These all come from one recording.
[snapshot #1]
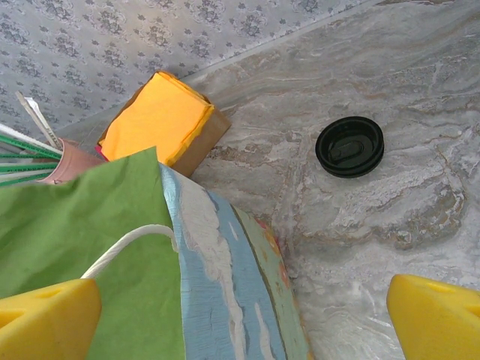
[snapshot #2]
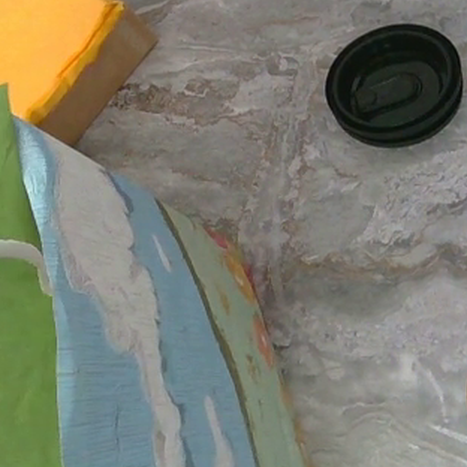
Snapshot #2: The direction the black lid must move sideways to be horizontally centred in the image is left.
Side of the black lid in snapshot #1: right.
